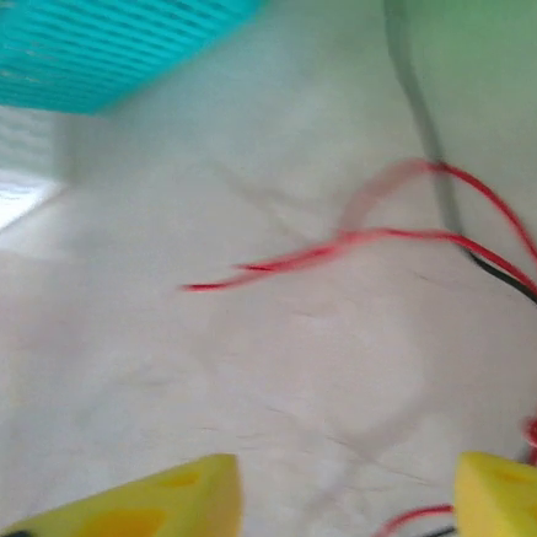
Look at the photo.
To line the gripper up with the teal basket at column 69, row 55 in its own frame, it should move 15.0 centimeters to the left and 7.5 centimeters up.
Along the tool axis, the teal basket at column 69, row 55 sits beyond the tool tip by 22.4 centimeters.
